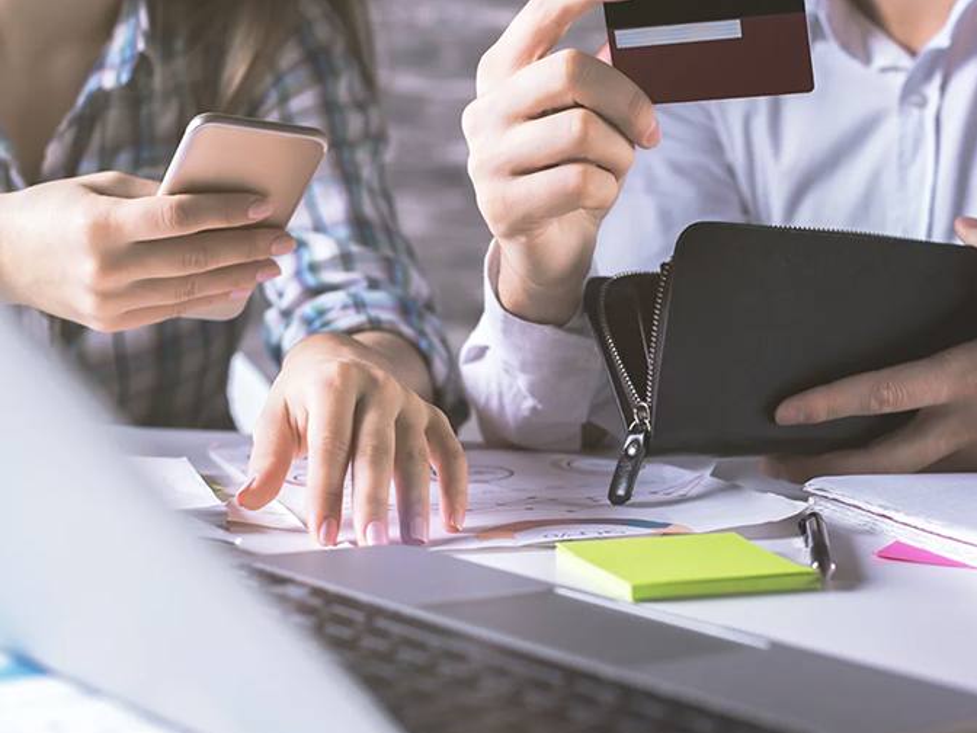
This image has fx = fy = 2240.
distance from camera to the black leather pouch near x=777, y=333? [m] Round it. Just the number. 0.95
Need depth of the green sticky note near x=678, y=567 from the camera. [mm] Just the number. 808
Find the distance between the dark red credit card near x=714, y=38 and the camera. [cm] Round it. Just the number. 95
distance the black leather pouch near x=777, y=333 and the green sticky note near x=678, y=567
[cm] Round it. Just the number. 17
